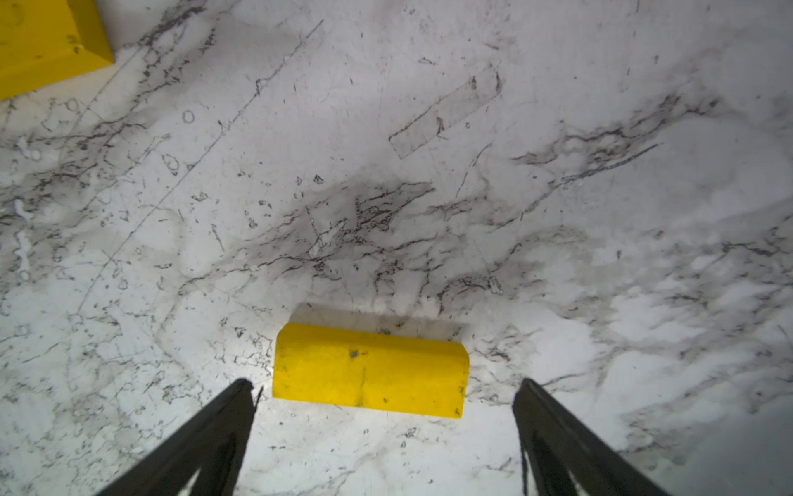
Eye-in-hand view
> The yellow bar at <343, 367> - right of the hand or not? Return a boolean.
False
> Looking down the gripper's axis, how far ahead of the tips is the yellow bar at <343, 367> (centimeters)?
2.9 centimeters
